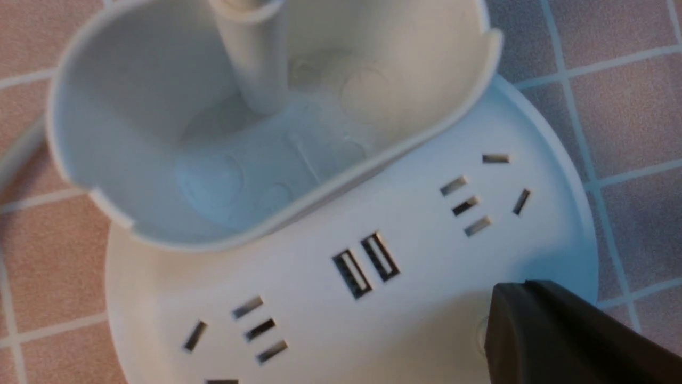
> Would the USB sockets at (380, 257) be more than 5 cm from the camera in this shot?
yes
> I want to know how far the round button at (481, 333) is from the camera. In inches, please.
4.7 in
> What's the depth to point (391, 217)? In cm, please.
11.9 cm
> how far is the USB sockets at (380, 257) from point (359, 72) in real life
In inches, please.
1.9 in
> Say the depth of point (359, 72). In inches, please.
5.0 in
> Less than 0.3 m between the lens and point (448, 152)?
yes
